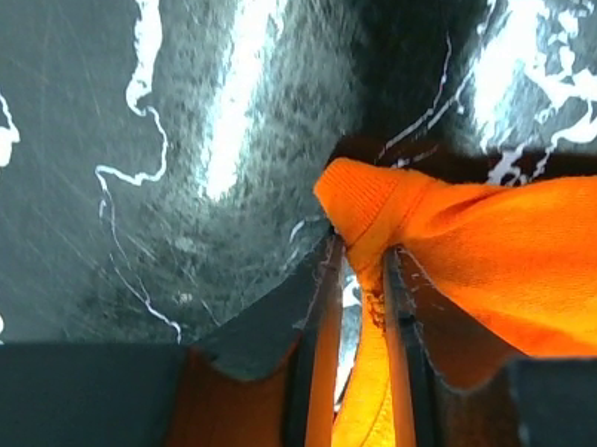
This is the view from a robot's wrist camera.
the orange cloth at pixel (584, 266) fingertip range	5.6 cm
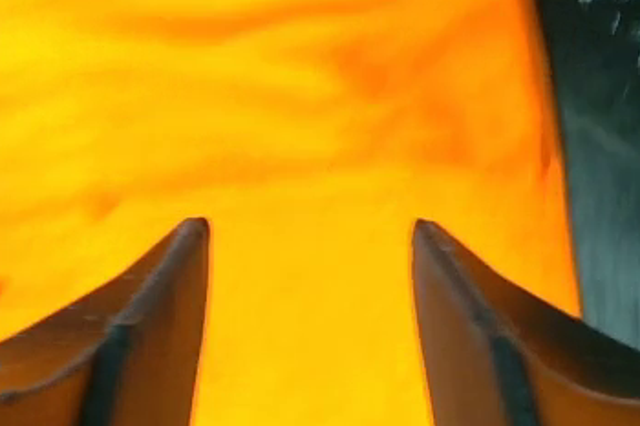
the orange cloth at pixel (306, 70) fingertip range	10.1 cm
